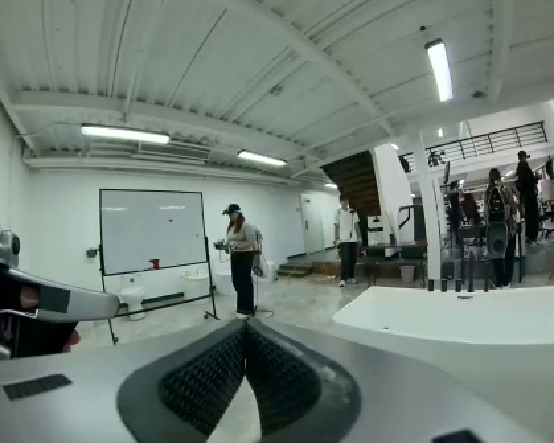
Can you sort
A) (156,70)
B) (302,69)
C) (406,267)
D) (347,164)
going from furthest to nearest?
1. (347,164)
2. (406,267)
3. (302,69)
4. (156,70)

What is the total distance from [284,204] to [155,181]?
379.7cm

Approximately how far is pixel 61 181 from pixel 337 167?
6303 mm

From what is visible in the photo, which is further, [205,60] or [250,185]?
[250,185]

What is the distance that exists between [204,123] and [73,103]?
1776mm

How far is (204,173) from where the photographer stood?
156.31 inches

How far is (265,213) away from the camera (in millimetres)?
5585

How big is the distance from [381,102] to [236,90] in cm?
236.0

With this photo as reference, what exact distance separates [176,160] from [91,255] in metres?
2.35

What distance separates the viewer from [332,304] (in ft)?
9.51

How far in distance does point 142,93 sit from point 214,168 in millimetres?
2286

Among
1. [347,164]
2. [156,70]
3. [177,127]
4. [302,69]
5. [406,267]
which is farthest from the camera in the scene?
[347,164]

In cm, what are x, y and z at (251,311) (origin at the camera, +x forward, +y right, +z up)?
(277.2, -34.1, -131.7)

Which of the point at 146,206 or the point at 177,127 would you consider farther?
the point at 177,127

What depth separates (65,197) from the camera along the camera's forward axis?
234.4 centimetres

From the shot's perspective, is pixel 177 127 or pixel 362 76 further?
pixel 177 127

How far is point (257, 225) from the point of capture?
210.17 inches

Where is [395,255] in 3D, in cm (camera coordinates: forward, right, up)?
(423.5, 266.4, -75.5)

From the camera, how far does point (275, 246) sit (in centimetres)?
575.5

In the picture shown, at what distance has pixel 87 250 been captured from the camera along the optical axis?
2.50 metres

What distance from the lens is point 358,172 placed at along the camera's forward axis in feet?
17.10

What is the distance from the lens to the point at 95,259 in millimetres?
2608

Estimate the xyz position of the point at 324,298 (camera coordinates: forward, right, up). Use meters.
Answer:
(3.233, 0.808, -1.264)
